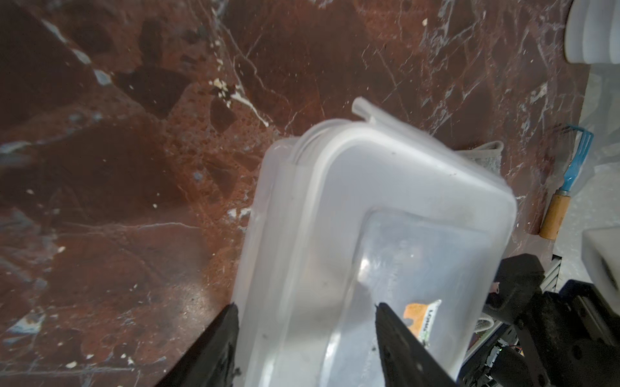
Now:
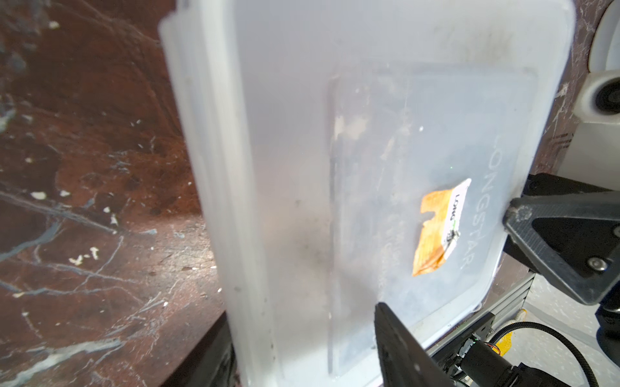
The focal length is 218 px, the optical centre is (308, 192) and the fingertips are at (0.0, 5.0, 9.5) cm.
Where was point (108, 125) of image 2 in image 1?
[113, 297]
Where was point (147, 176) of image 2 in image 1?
[150, 321]
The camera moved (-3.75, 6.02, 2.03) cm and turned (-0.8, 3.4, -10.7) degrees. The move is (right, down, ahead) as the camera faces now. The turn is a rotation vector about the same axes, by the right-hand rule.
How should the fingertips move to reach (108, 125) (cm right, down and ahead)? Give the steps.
In image 1: (113, 297)
Lens distortion: small, but non-square pixels can throw off triangulation
Depth ≈ 9.7 cm
Right of the camera ≈ -8.9 cm
Down from the camera ≈ -2.8 cm
From the fingertips = (right, down, depth) - fingertips = (-8.9, -2.8, 9.7) - (0.0, 5.0, 9.5) = (-8.9, -7.8, 0.2) cm
Between the fingers? no
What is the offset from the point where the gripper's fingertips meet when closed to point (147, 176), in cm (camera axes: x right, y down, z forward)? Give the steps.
In image 1: (150, 321)
Lens distortion: small, but non-square pixels can throw off triangulation
Depth ≈ 10.9 cm
Right of the camera = (x - centre x) · depth / focal length = (147 - 308) · 10.9 / 218 = -8.1 cm
Down from the camera = (y - centre y) · depth / focal length = (176 - 192) · 10.9 / 218 = -0.8 cm
From the fingertips = (right, down, depth) - fingertips = (-8.1, -0.8, 10.9) - (0.0, 5.0, 9.5) = (-8.1, -5.8, 1.4) cm
Between the fingers? no
